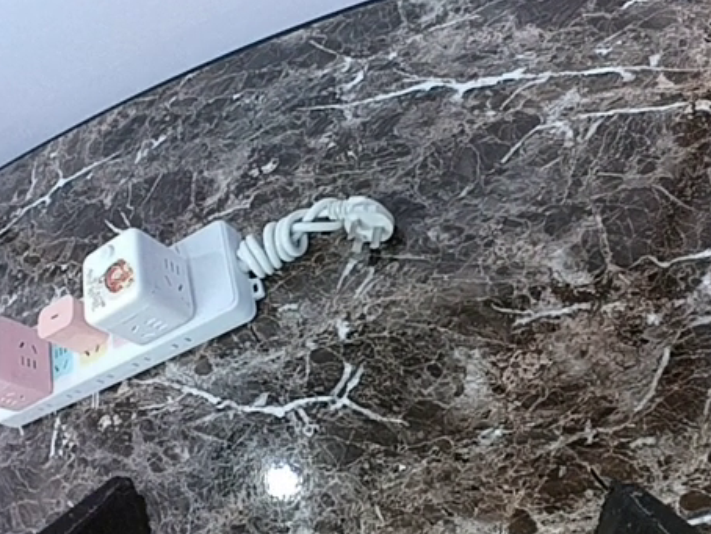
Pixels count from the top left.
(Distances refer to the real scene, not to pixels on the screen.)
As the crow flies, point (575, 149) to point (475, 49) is 5.2 inches.
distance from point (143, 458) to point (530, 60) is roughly 17.1 inches
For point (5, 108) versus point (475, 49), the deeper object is point (5, 108).
